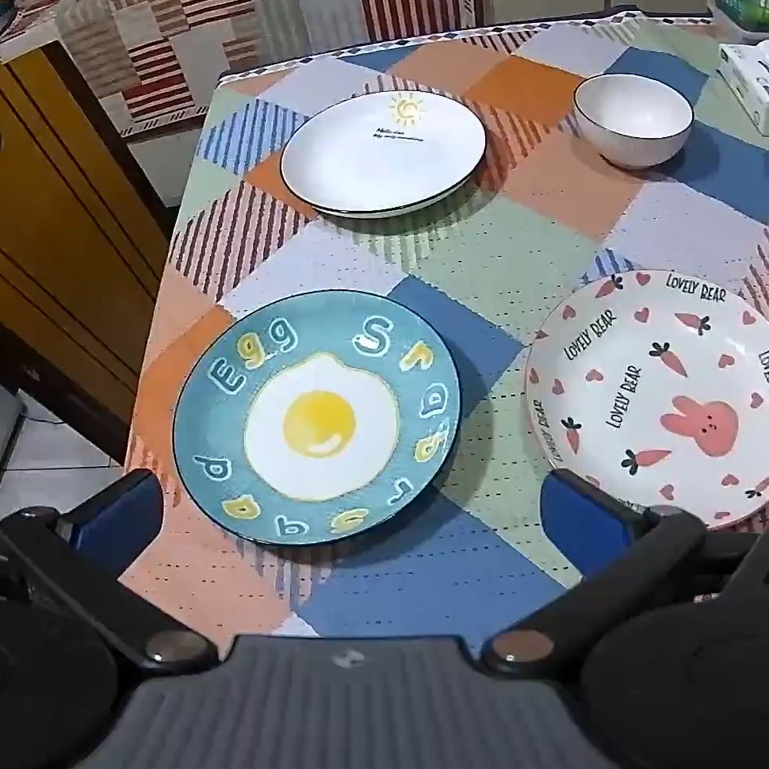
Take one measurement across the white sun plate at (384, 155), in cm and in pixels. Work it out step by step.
Physical size ≈ 20.5 cm
Opposite edges: (279, 167), (487, 141)
Size in the image = sqrt((487 - 279)^2 + (167 - 141)^2) = 210 px
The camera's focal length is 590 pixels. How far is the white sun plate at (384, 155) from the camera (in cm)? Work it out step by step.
Distance = focal length * physical size / size in the image = 590 * 20.5 / 210 = 57.6 cm
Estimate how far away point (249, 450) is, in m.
0.413
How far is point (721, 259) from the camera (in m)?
0.430
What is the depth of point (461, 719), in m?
0.049
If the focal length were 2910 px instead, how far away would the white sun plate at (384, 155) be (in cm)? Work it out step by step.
Distance = focal length * physical size / size in the image = 2910 * 20.5 / 210 = 284.1 cm
